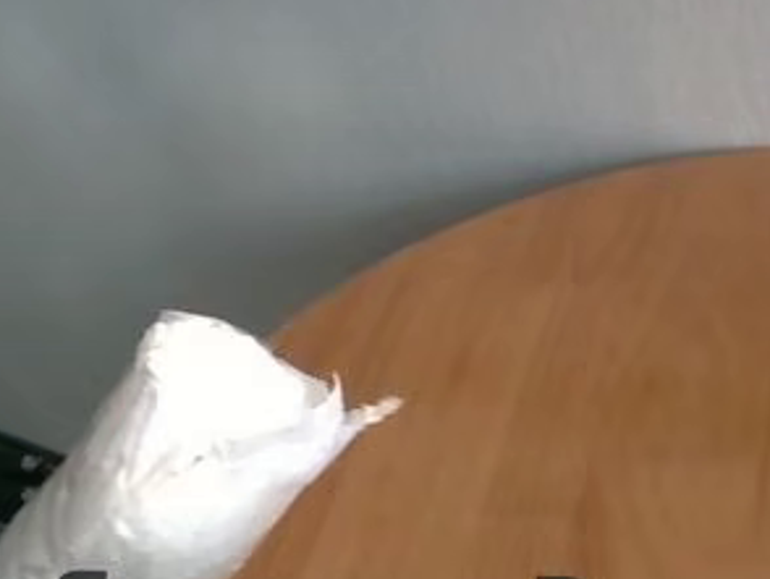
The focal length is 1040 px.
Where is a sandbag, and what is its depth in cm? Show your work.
Location: (161, 485)
Endpoints: (94, 420), (241, 565)
Apparent size = √((241 − 94)² + (565 − 420)²) = 206 px
True size ≈ 4.6 cm
Depth = focal length × true size / apparent size = 1040 × 4.6 / 206 = 23.2 cm
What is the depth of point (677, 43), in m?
0.604
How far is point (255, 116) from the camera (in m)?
0.905
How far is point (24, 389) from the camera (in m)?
1.913
